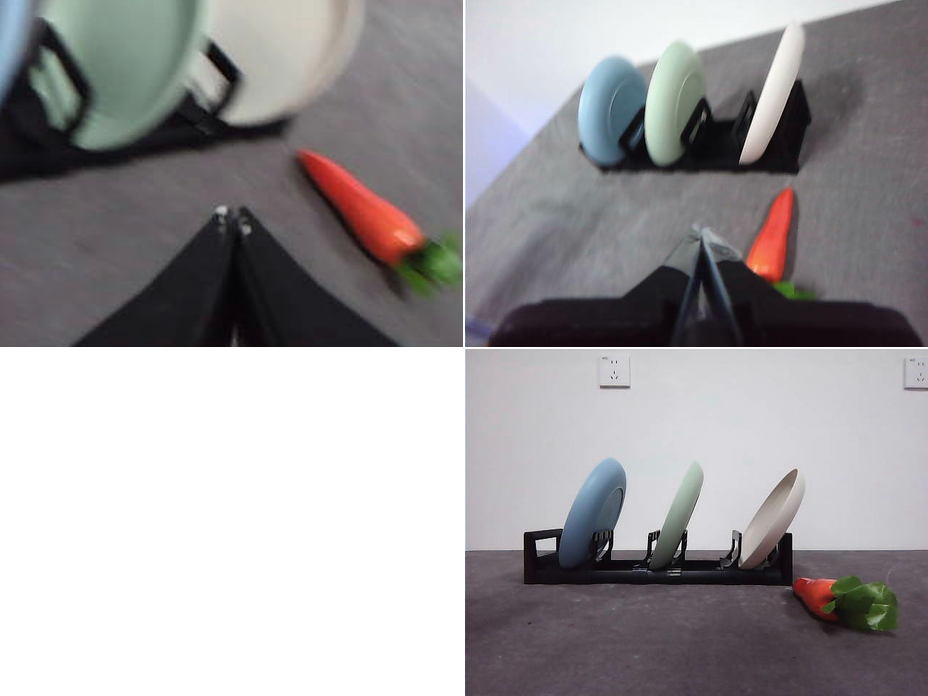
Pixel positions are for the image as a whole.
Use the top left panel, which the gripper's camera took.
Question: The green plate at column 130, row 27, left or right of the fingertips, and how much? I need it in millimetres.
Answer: left by 88 millimetres

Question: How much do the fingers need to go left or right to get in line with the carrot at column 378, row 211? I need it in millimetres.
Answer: right by 119 millimetres

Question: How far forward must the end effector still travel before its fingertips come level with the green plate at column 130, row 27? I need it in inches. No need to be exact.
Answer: approximately 17 inches

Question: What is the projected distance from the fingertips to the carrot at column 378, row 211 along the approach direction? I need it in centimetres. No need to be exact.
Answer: approximately 35 centimetres

